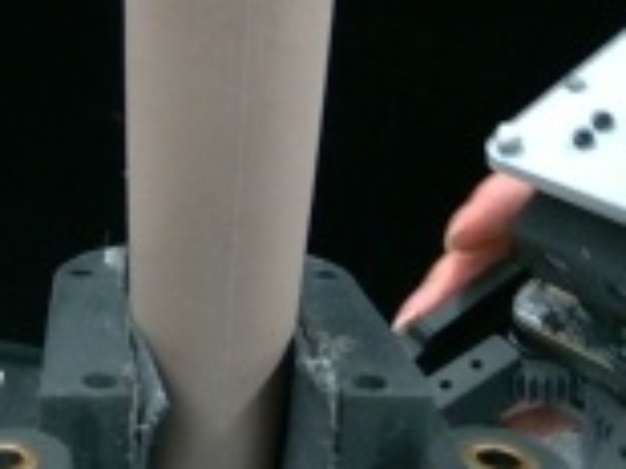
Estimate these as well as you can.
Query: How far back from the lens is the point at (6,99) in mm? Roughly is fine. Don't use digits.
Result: one thousand one hundred fifty-nine millimetres
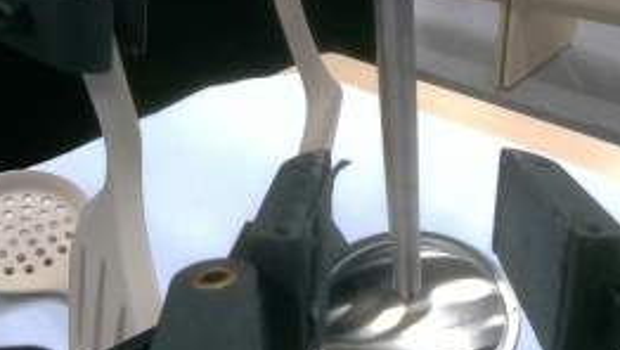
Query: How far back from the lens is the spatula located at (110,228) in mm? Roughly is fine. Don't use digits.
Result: one hundred seventy-eight millimetres
